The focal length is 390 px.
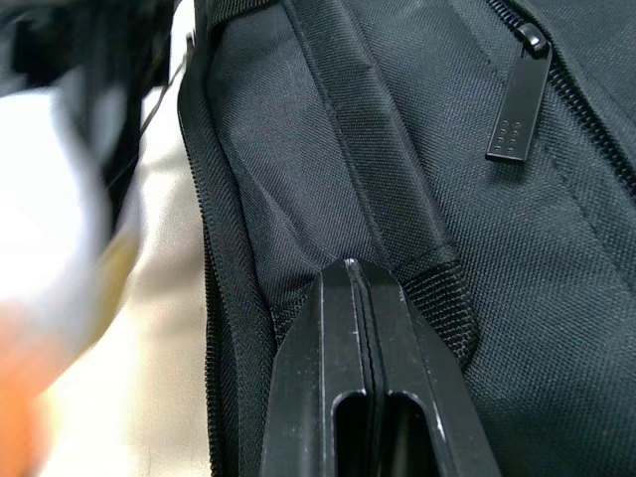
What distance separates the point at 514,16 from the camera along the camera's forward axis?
0.381 ft

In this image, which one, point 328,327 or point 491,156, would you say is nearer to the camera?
point 328,327

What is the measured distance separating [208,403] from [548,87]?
4.73 inches

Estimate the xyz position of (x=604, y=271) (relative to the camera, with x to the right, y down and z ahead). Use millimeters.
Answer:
(62, 8, 84)

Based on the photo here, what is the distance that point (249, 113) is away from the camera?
12.9cm

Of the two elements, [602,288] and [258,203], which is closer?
[602,288]

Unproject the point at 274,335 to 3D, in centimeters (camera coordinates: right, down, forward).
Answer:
(-1.1, 2.6, 10.0)

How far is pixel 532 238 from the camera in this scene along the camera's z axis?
0.296 ft

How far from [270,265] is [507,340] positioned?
0.198ft

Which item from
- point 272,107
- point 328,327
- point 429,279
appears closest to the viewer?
point 328,327

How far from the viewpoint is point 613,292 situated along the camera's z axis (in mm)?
82

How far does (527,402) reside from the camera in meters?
0.079

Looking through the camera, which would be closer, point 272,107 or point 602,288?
point 602,288

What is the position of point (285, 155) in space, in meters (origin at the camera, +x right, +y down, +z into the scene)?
(-0.010, -0.024, 0.119)

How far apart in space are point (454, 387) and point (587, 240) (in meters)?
0.052

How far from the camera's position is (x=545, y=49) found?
105 mm

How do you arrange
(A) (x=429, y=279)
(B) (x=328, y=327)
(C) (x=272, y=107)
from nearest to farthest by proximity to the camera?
(B) (x=328, y=327) → (A) (x=429, y=279) → (C) (x=272, y=107)

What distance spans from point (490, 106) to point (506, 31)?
0.090 ft

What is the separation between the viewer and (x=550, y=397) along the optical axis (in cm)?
7.8

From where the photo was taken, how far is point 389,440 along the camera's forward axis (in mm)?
61

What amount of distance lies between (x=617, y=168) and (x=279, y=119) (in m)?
0.092

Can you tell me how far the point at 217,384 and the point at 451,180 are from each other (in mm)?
80

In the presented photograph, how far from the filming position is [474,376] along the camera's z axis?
0.273 feet
